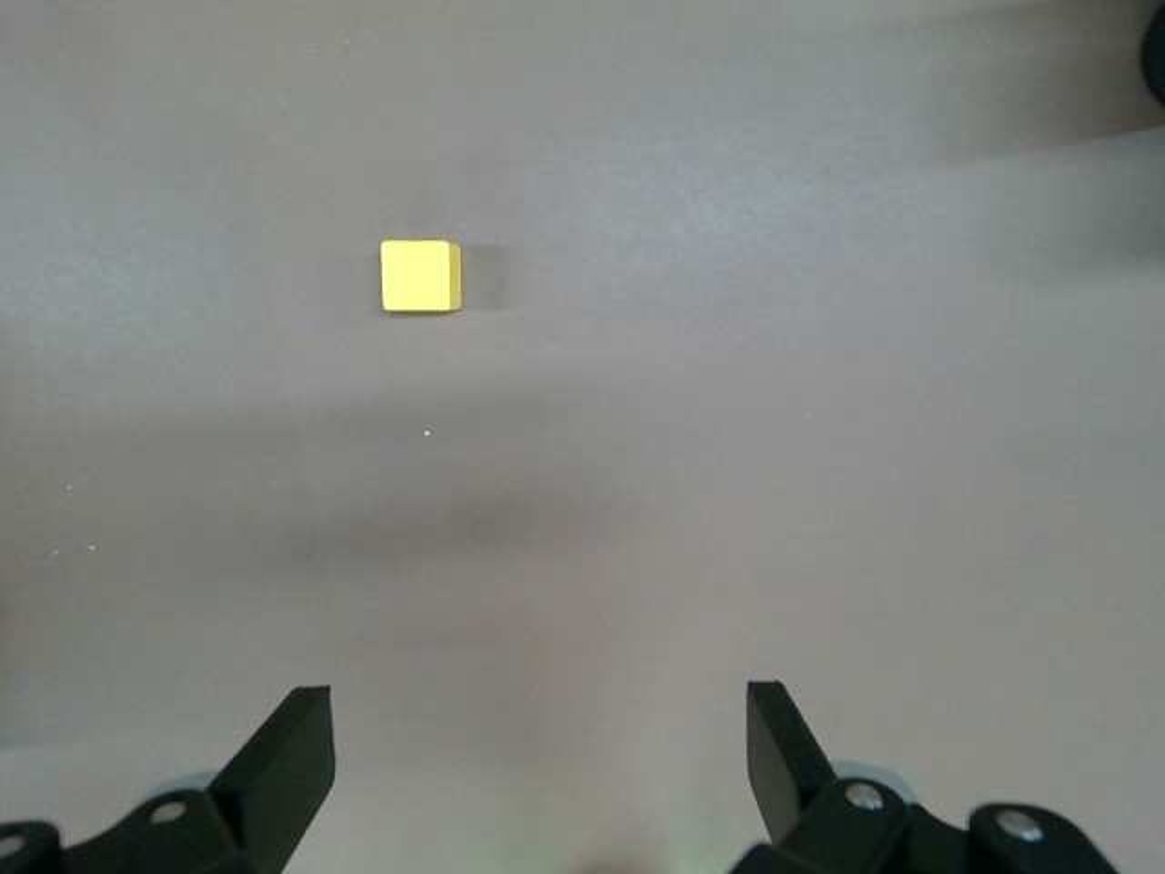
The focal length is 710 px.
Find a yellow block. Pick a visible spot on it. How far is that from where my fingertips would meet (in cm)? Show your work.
Where the fingertips would meet: at (540, 696), depth ≈ 16.4 cm
Yellow block: at (419, 268), depth ≈ 50.4 cm
Forward = object depth - fingertip depth = 50.4 - 16.4 = 34.0 cm
Right of the fingertips ≈ -10.9 cm
Down from the fingertips ≈ -18.3 cm
Distance = sqrt(forward^2 + right^2 + down^2) = sqrt(34.0^2 + (-10.9)^2 + (-18.3)^2) = 40.1 cm
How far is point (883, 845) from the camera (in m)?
0.094
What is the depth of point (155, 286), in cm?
56.2
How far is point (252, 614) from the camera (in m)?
0.620
